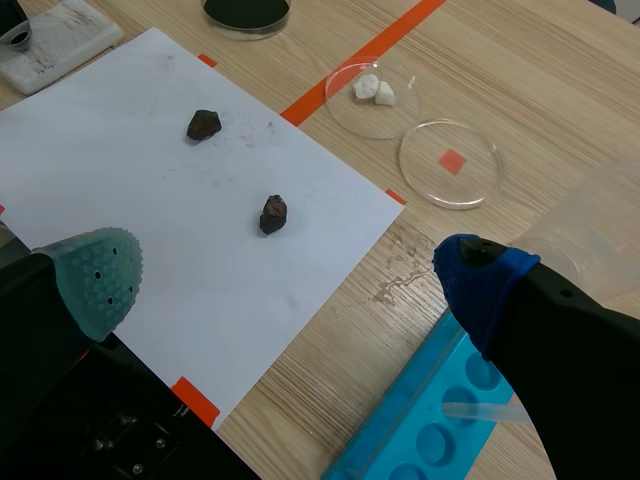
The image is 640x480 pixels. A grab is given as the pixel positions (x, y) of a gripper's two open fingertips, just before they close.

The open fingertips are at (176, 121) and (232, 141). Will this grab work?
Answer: Yes

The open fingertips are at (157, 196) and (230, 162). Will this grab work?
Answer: No

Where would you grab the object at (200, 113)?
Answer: [[181, 121], [228, 139]]

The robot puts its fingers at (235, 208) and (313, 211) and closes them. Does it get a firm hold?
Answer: Yes

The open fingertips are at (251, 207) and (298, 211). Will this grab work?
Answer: Yes

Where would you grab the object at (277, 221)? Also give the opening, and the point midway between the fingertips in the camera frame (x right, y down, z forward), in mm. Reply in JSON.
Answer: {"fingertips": [[248, 215], [300, 221]], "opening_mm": 39, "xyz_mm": [-39, -14, 294]}

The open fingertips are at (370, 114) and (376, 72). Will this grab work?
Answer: Yes

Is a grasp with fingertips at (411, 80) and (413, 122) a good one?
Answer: No

